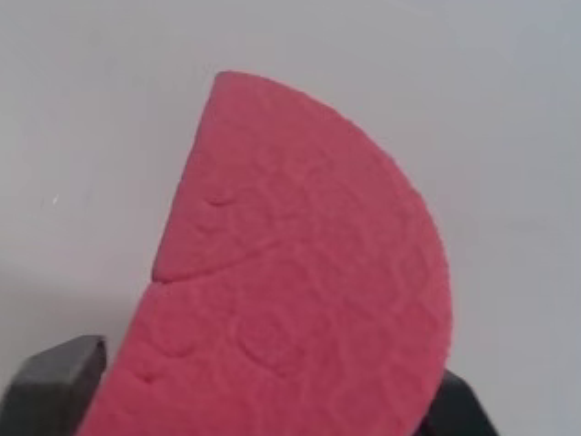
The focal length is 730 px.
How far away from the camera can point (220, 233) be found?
0.07m

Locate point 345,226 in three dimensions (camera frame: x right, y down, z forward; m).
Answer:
(0.005, 0.001, 0.072)

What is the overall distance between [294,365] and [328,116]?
29 millimetres

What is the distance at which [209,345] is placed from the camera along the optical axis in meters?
0.06

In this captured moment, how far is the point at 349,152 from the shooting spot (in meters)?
0.08

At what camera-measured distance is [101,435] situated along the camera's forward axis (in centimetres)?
5.8

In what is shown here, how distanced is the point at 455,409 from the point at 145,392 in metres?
0.03

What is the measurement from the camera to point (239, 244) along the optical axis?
69 millimetres

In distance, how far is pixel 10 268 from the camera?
0.430 feet

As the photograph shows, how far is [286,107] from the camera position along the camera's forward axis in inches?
3.15

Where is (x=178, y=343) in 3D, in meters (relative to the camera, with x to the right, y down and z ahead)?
(-0.010, 0.011, 0.063)

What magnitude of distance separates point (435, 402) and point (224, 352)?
2.4 centimetres

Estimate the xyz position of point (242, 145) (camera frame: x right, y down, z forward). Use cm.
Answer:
(-0.5, -0.7, 7.7)

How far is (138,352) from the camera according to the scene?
0.06m

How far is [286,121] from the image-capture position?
0.259 ft

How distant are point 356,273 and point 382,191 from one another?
1.0 centimetres

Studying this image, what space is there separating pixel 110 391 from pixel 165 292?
11mm
